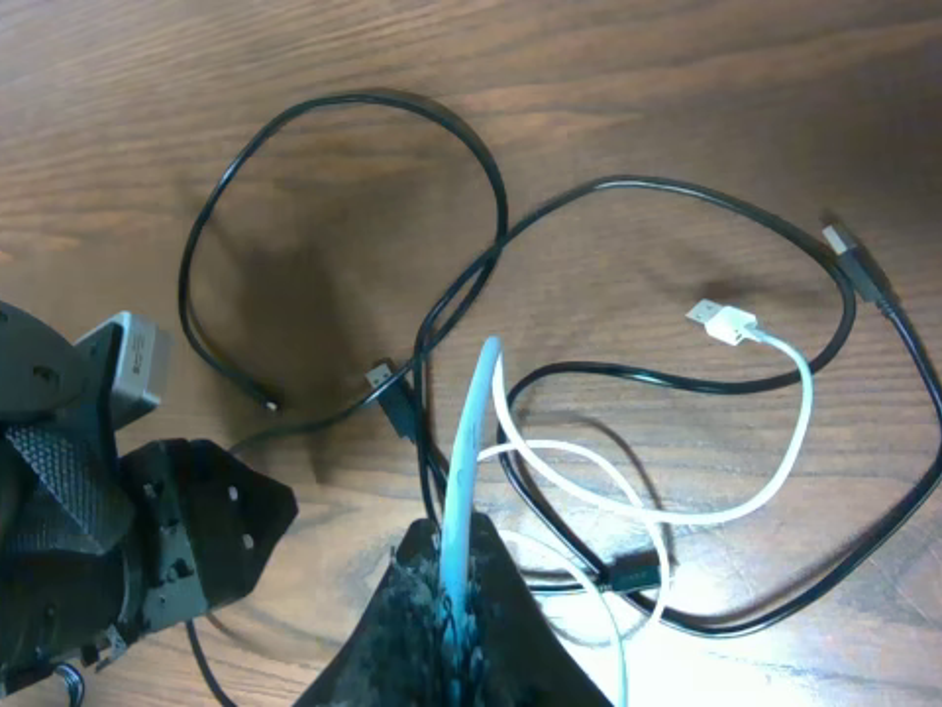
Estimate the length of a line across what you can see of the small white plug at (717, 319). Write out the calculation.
Real size ≈ 2.8 cm
Opposite edges: (691, 309), (755, 334)
Size in the image = √((755 − 691)² + (334 − 309)²) = 69 px
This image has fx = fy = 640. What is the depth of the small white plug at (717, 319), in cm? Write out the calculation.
Distance from the camera = focal length × real size ÷ size in the image = 640 × 2.8 ÷ 69 = 26.0 cm
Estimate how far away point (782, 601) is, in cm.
25.9
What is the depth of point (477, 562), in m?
0.08
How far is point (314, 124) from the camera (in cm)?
37.0
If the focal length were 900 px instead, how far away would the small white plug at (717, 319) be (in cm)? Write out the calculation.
Distance from the camera = focal length × real size ÷ size in the image = 900 × 2.8 ÷ 69 = 36.5 cm
